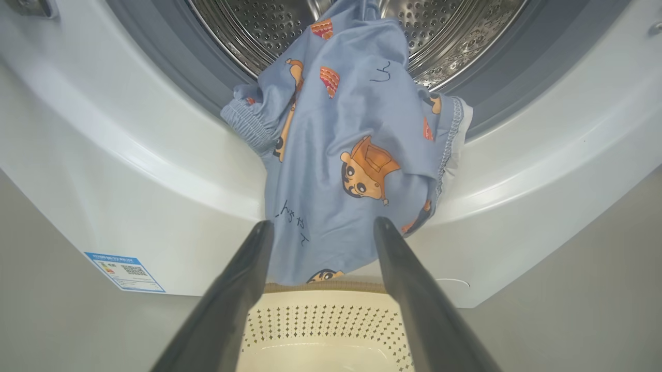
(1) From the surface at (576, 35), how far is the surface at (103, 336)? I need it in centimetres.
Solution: 58.2 centimetres.
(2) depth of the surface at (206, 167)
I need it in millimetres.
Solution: 214 millimetres.
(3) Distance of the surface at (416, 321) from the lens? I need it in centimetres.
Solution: 6.4 centimetres.
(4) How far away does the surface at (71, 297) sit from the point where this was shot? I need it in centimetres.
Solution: 35.1 centimetres.
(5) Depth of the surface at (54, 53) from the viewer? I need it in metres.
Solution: 0.145 metres.
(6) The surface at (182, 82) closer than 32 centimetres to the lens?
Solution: Yes.
